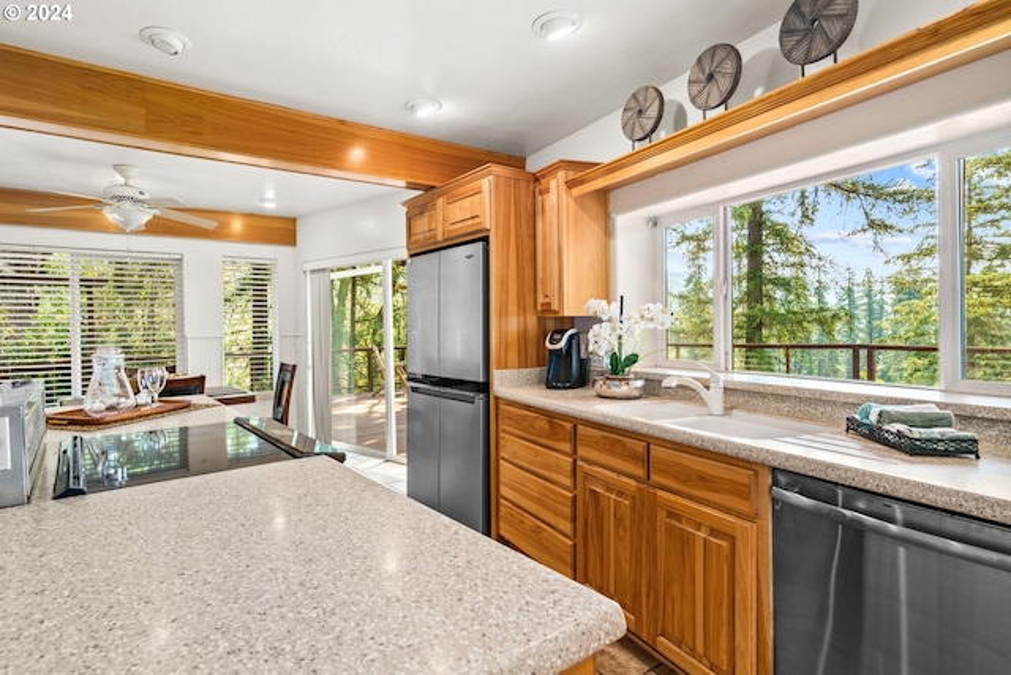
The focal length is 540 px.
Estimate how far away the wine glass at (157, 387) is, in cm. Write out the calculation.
Opposite edges: (155, 366), (156, 403)
True size ≈ 14.6 cm
Size in the image = √((156 − 155)² + (403 − 366)²) = 37 px
Depth = focal length × true size ÷ size in the image = 540 × 14.6 ÷ 37 = 213.1 cm
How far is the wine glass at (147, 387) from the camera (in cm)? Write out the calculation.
Opposite edges: (148, 367), (148, 406)
True size ≈ 15.0 cm
Size in the image = 406 − 367 = 39 px
Depth = focal length × true size ÷ size in the image = 540 × 15.0 ÷ 39 = 207.7 cm
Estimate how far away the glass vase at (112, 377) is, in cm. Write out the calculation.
Opposite edges: (103, 346), (103, 415)
True size ≈ 24.9 cm
Size in the image = 415 − 346 = 69 px
Depth = focal length × true size ÷ size in the image = 540 × 24.9 ÷ 69 = 194.9 cm
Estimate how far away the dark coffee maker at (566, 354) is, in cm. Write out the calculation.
Opposite edges: (566, 328), (566, 389)
True size ≈ 33.6 cm
Size in the image = 389 − 328 = 61 px
Depth = focal length × true size ÷ size in the image = 540 × 33.6 ÷ 61 = 297.4 cm
